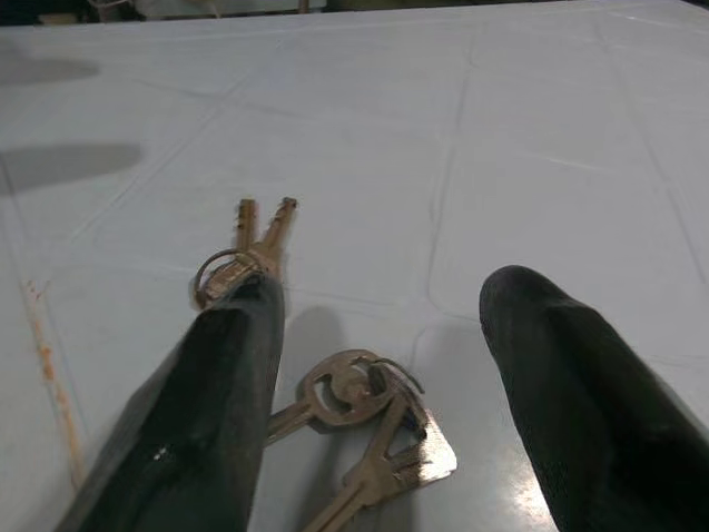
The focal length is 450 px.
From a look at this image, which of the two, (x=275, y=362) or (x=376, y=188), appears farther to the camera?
(x=376, y=188)

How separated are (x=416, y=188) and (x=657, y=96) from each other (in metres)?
0.224

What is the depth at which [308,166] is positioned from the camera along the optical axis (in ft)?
0.612

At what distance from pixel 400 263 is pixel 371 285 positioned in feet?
0.050

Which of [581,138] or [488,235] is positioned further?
[581,138]

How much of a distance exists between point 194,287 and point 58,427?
0.161 ft

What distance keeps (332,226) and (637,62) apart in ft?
1.038

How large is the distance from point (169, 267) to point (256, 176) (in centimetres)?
5.4

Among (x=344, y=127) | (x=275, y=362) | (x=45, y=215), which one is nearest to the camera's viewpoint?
(x=275, y=362)

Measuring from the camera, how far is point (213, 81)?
22.1 cm

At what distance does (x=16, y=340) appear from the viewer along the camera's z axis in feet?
0.395

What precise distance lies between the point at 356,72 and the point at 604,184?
0.141 metres

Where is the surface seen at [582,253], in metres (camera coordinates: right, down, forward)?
(0.089, -0.005, 0.176)

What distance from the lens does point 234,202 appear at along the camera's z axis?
0.165 metres

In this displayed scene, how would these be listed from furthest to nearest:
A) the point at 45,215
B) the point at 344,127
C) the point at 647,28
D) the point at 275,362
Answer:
the point at 647,28 → the point at 344,127 → the point at 45,215 → the point at 275,362

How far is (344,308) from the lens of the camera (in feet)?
0.460

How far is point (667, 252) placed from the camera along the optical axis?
186mm

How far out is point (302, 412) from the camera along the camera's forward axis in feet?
0.365

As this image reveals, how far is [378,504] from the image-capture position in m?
0.102

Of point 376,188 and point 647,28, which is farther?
point 647,28

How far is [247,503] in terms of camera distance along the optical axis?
7.0cm

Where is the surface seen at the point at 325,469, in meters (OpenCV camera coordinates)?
(-0.007, 0.049, 0.109)

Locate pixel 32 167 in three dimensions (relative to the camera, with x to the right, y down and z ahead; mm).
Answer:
(-118, -36, 164)
